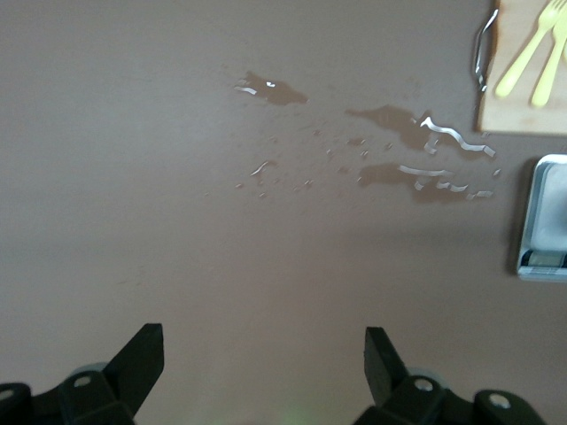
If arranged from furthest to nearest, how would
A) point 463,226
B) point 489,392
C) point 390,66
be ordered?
1. point 463,226
2. point 390,66
3. point 489,392

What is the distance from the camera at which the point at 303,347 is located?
64.1 centimetres

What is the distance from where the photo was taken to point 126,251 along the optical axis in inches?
24.16

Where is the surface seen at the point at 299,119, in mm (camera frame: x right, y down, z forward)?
(21, -156, 556)

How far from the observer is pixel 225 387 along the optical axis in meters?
0.67

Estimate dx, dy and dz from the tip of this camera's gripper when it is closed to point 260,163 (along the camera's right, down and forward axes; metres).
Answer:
(-0.033, -0.151, 0.409)

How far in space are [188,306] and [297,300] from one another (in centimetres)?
20.1

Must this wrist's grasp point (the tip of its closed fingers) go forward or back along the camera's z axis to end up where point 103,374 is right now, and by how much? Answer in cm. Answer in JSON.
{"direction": "back", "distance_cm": 5.2}

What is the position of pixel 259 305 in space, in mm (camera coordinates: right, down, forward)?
(-50, 164, 627)

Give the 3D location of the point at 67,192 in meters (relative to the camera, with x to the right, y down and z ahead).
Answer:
(-0.382, -0.042, 0.595)

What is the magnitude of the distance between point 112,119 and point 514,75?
63.8 centimetres

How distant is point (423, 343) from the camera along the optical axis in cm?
63.0

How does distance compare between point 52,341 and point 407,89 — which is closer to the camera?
point 407,89

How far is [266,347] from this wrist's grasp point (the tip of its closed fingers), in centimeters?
51.4

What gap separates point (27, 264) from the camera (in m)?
0.63

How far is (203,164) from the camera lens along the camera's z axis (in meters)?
0.58

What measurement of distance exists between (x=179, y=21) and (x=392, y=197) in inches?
17.41

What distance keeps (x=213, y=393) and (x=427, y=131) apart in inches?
24.43

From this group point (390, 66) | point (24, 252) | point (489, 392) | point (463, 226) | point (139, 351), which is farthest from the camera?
point (24, 252)

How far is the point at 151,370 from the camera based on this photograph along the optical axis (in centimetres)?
13.9

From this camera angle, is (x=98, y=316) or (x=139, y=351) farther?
(x=98, y=316)

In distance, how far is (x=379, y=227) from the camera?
589mm

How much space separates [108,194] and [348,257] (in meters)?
0.43

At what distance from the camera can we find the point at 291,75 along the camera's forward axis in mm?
543

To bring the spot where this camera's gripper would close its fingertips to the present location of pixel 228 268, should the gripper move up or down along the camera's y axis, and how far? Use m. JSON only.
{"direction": "down", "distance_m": 0.031}

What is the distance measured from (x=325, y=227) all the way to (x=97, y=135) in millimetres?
415

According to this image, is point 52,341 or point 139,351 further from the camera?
point 52,341
